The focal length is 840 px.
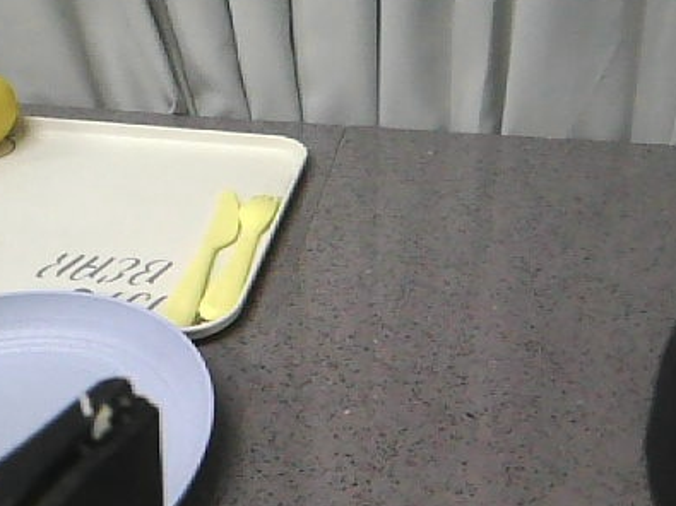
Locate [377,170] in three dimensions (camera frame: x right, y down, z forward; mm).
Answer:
(33, -69, 694)

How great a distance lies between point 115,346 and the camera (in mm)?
492

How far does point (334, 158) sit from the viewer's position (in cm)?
71.1

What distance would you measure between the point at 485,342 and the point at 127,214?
0.28 metres

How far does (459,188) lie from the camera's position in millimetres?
669

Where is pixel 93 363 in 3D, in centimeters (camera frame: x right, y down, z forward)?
(-13.8, 6.2, 49.0)

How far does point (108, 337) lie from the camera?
0.49 m

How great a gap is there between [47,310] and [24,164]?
0.763 feet

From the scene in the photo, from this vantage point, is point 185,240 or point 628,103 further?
point 628,103

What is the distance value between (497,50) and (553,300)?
10.41 inches

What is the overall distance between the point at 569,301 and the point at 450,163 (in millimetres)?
201

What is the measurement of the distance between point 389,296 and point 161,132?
11.29 inches

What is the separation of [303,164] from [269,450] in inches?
11.36

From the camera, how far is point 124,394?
0.358 ft

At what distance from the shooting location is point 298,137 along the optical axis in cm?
74.6

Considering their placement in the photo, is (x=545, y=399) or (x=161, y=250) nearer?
(x=545, y=399)

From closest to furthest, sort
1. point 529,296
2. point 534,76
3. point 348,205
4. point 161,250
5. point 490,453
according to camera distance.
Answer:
point 490,453 → point 529,296 → point 161,250 → point 348,205 → point 534,76

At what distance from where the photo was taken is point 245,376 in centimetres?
49.0

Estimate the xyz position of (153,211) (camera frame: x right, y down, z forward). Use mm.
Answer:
(-137, -32, 634)

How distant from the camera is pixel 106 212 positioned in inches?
24.89

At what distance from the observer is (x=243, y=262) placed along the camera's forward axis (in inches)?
22.43

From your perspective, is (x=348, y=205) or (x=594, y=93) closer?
(x=348, y=205)

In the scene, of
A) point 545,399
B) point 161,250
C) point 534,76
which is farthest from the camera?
point 534,76
